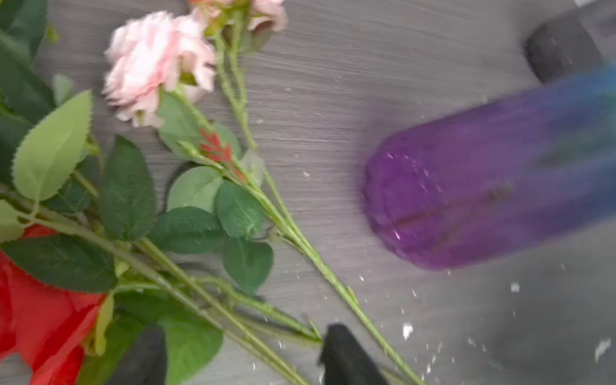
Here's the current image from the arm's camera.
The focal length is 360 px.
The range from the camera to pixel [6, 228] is 5.5 inches.
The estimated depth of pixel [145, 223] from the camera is 7.3 inches.
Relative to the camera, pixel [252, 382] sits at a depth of 9.3 inches.
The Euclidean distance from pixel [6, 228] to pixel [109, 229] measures 2.0 inches.
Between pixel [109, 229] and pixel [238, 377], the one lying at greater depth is pixel [238, 377].
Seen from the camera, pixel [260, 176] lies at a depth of 10.2 inches.
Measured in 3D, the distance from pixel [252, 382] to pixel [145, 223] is 4.6 inches.
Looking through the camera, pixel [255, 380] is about 9.4 inches away.
